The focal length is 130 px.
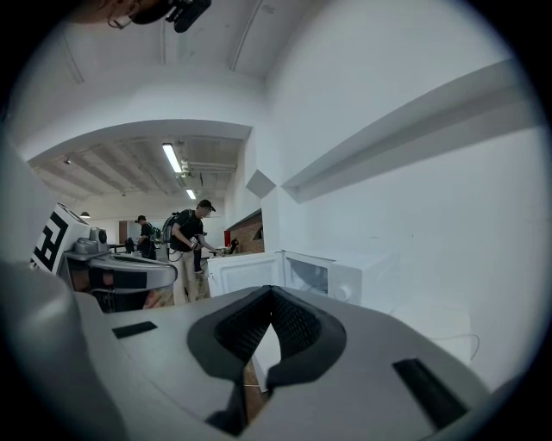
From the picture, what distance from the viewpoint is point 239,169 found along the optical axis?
2685mm

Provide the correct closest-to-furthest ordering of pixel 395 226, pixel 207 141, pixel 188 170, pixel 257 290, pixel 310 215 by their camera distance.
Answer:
pixel 257 290
pixel 395 226
pixel 310 215
pixel 207 141
pixel 188 170

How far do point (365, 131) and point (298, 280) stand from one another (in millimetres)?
772

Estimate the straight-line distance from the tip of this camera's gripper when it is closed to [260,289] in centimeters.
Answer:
0.8

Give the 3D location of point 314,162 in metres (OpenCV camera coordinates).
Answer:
(0.223, -0.331, 0.672)

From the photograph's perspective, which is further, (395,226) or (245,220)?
(245,220)

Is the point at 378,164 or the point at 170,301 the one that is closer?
the point at 378,164

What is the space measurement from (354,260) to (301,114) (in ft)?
2.938

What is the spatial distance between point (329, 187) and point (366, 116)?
45.8cm

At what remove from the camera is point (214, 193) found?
4.957m

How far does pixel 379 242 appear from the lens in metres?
0.506

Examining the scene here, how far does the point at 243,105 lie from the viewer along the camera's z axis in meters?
1.063

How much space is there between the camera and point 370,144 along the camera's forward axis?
0.487m

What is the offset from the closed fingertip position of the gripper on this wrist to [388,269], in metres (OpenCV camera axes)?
(0.357, 0.094, 0.203)

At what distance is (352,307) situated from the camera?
0.062 metres

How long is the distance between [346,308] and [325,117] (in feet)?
2.589

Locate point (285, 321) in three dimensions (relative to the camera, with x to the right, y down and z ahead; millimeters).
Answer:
(8, 72, 80)

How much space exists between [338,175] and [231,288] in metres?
0.831

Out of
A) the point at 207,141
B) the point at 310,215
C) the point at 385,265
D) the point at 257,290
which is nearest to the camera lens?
the point at 257,290

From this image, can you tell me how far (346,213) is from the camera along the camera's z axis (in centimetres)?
67.7

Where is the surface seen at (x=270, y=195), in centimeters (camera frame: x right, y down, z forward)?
(-3.7, -22.9, 115.1)

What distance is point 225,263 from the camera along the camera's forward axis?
52.7cm

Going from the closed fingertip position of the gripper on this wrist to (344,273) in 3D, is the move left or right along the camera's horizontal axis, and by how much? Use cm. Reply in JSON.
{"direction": "right", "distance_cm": 18.1}

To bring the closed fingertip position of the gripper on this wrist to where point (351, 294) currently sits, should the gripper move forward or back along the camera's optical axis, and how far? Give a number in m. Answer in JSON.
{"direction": "forward", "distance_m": 0.154}

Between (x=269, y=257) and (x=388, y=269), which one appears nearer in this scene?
(x=388, y=269)

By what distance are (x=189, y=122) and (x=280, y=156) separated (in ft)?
2.955

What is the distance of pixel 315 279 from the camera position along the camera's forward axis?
0.688 metres
